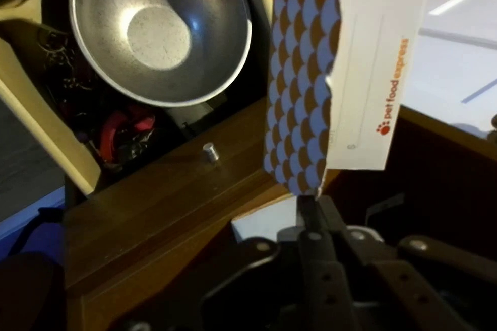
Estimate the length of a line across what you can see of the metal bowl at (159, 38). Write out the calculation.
Real size: about 18.1 cm
Opposite edges: (82, 52), (247, 52)
Size in pixels = 247 - 82 = 165 px
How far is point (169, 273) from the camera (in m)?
0.344
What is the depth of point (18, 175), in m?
1.303
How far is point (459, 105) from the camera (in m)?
0.957
